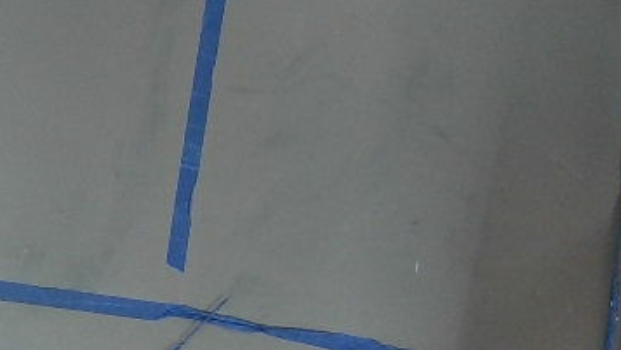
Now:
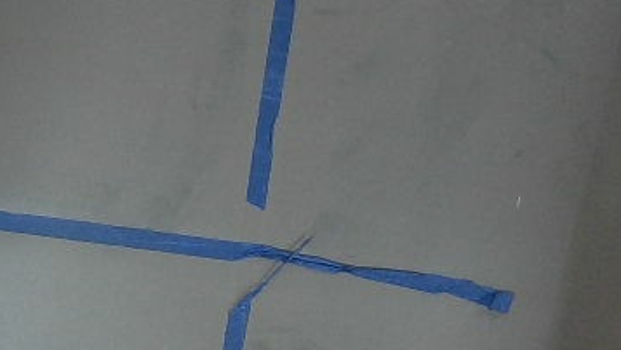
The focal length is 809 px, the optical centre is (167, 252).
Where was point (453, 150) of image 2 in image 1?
[356, 219]
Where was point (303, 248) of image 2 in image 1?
[220, 308]
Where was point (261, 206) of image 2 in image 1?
[181, 268]
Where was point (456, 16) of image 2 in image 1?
[358, 97]
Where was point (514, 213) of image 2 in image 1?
[412, 277]
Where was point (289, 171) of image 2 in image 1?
[206, 236]
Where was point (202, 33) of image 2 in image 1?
[125, 107]
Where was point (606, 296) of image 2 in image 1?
out of view
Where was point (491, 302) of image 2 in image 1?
out of view
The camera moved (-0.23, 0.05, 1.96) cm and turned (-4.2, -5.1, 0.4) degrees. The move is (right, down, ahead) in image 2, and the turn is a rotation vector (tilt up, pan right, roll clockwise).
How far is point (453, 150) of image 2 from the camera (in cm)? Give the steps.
In image 1: (356, 219)
Lens distortion: small
Corrected for the turn = (356, 219) rotated by (4.2, 5.1, -0.4) degrees = (435, 156)
Shift in x = 435 − 453 = -18 px
Pixels from centre = 435 − 167 = 268 px
Depth = (focal length × move right − pixels from centre × move ahead) / shift = (809 × (-0.23) − 268 × 1.96) / (-18) = (-186.07 − 525.28) / (-18) = -711.35 / (-18) = 39.5 cm
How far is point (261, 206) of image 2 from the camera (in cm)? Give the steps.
In image 1: (181, 268)
Lens distortion: small
Corrected for the turn = (181, 268) rotated by (4.2, 5.1, -0.4) degrees = (253, 208)
Shift in x = 253 − 261 = -8 px, too small to triangulate
Depth by eye ≈ 40.3 cm
